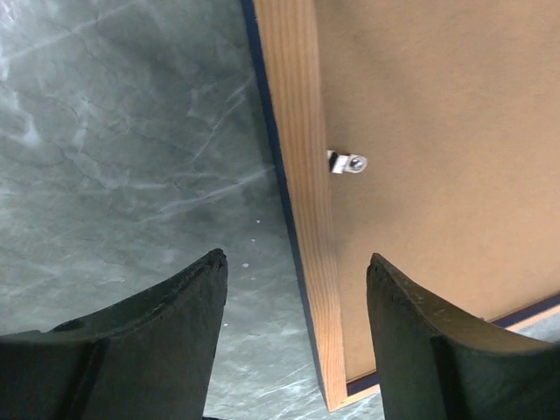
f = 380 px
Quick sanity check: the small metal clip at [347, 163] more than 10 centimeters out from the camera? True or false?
True.

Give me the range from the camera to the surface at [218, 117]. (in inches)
4.9 inches.

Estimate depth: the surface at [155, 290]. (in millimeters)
101 millimeters.

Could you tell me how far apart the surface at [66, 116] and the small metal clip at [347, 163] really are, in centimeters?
9.0 centimeters.

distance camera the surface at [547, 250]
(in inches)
9.2 inches.

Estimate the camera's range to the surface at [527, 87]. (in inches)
5.5 inches.

